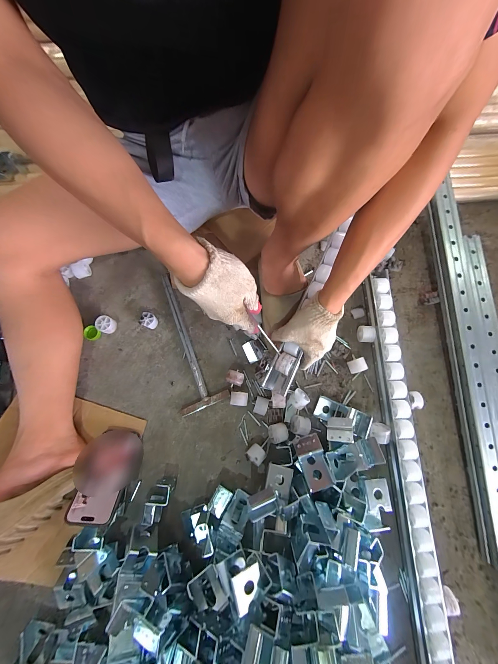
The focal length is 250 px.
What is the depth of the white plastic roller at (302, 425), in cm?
48.4
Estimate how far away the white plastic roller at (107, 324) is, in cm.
53.3
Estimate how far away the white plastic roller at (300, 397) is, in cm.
49.6
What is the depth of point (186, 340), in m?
0.512
